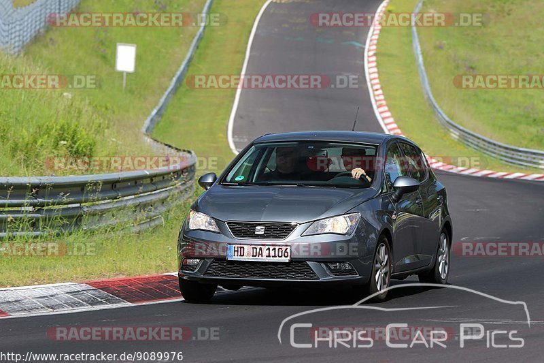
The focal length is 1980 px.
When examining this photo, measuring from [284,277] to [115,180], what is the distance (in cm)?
992

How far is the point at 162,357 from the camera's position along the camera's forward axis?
43.9ft

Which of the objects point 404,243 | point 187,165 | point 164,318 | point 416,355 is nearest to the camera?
point 416,355

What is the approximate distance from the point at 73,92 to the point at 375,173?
139ft

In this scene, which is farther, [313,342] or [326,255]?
[326,255]

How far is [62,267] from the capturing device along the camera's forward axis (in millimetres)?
22203

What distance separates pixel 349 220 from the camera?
697 inches

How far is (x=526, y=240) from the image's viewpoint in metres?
32.3

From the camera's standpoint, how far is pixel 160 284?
68.1 ft

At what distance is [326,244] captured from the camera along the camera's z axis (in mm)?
17391

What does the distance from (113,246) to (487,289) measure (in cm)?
644

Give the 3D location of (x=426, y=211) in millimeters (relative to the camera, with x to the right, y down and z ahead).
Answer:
(1648, 320, 21219)

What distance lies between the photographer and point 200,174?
52.7 m

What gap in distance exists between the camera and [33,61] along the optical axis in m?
71.0

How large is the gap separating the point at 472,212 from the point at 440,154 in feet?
94.8

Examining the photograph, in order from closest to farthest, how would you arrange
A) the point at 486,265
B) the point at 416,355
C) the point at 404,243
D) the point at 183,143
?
the point at 416,355 → the point at 404,243 → the point at 486,265 → the point at 183,143

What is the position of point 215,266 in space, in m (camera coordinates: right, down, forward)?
(-0.51, 0.76, 17.72)

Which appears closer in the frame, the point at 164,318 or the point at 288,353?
the point at 288,353

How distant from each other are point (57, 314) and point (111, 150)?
20.4 meters

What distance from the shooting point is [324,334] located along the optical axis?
15.0m

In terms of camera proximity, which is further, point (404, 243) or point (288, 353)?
point (404, 243)

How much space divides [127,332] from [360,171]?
4.85 metres

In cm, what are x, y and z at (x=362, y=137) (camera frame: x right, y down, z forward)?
(94, -46, 2055)
